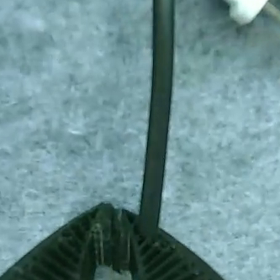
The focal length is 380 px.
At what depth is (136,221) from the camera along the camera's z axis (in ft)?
0.344

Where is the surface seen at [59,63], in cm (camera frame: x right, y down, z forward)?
(-2.2, -2.1, 10.2)

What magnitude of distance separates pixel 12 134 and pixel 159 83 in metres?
0.047

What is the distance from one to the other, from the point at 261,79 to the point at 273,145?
0.78 inches

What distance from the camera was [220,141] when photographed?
0.109 metres

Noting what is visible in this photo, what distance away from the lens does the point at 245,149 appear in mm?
109

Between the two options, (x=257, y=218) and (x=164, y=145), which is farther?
(x=257, y=218)

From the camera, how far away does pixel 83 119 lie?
0.352 feet

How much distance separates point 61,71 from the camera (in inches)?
4.06

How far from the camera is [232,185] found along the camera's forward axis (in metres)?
0.113

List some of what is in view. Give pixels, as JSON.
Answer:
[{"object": "black cable", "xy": [157, 71]}]

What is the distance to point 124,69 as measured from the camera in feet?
0.337

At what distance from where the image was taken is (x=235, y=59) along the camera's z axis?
102 mm

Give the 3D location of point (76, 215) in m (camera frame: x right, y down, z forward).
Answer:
(-0.020, 0.023, 0.117)

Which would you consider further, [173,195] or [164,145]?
[173,195]

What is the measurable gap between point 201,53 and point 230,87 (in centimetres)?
1.2
